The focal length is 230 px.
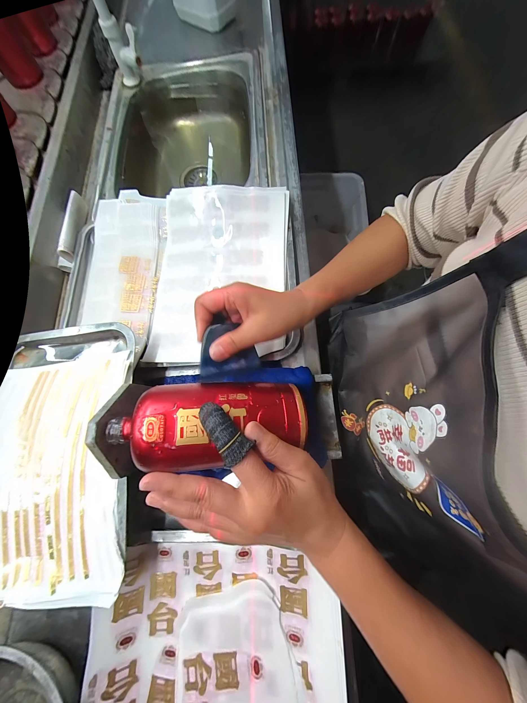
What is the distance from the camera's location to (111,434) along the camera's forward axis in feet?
0.703

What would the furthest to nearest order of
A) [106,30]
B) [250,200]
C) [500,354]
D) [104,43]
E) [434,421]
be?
[104,43] → [106,30] → [250,200] → [434,421] → [500,354]

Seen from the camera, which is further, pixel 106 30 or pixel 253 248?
pixel 106 30

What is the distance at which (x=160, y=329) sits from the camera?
35.7cm

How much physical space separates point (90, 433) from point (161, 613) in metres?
0.247

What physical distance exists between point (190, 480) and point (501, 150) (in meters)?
0.357

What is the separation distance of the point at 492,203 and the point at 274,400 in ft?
0.785

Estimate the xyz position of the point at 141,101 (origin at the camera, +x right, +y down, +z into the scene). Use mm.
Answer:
(-301, -618, 556)

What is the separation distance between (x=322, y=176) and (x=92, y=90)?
32.79 inches

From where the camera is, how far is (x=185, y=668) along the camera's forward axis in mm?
251

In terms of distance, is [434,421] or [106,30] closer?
[434,421]

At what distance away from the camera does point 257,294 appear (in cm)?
23.1

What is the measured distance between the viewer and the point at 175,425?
0.194 m

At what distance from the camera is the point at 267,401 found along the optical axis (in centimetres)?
22.2

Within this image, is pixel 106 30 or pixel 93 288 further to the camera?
pixel 106 30

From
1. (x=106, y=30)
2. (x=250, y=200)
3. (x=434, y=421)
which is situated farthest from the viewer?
(x=106, y=30)

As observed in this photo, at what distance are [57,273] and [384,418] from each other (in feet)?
2.054

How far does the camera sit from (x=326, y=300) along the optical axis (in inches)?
10.23

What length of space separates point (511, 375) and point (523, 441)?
43 millimetres

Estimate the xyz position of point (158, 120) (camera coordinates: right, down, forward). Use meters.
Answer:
(-0.284, -0.622, 0.608)

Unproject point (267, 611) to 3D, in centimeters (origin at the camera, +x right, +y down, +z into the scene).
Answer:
(0.5, 29.9, 25.8)

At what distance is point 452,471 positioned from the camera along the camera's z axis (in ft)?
0.529

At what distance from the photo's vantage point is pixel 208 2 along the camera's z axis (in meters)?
0.535
